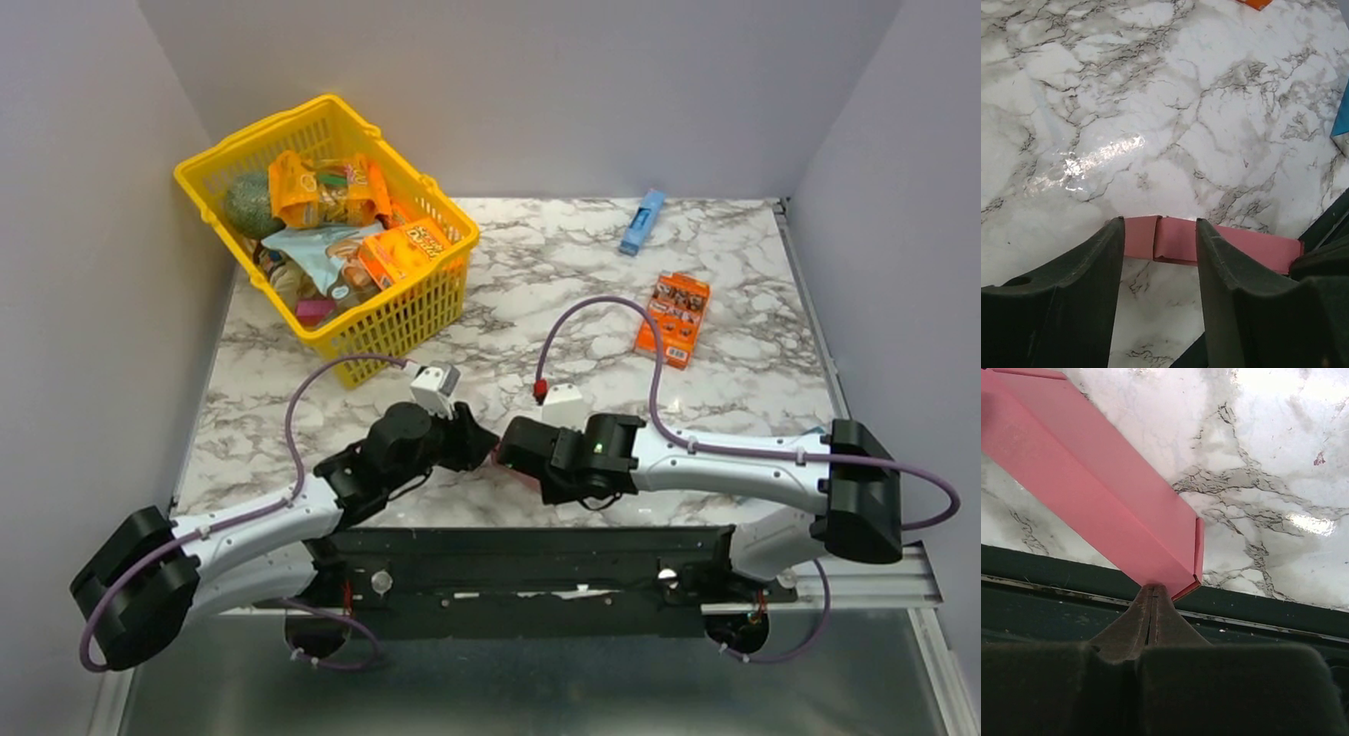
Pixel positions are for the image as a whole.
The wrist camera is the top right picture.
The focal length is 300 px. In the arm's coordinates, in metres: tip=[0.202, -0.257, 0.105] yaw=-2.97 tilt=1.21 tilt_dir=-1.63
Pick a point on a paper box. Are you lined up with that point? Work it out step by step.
Paper box: pixel (1178, 240)
Where the gripper would land if it went straight down: (1144, 229)
Error right in the image ≈ 0.017 m
Error up in the image ≈ -0.005 m
Image right, in the arm's axes = (cos(yaw), sin(yaw)) = (cos(-2.97), sin(-2.97)) = (-0.985, -0.171)
Image up, in the arm's axes = (-sin(yaw), cos(yaw)) = (0.171, -0.985)
Move = error right · image right + error up · image up = 0.017 · (-0.985, -0.171) + (-0.005) · (0.171, -0.985) = (-0.018, 0.002) m
Goal = tip + move = (0.202, -0.257) + (-0.018, 0.002) = (0.184, -0.255) m
Length of the move = √((-0.018)² + 0.002²) = 0.018 m
Lined up (within 0.02 m)? 0.018 < 0.02, so yes
